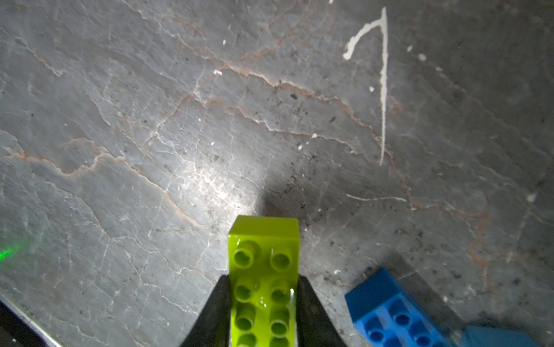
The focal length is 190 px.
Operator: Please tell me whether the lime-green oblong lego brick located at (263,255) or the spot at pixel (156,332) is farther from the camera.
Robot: the spot at pixel (156,332)
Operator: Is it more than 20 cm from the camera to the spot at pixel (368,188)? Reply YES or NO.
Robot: NO
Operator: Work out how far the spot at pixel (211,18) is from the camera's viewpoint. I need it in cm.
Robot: about 10.0 cm
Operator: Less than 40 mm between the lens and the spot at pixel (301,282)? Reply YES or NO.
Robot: NO
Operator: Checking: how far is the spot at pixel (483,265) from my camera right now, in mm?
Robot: about 111 mm
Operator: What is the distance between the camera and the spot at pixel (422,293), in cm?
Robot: about 11.9 cm
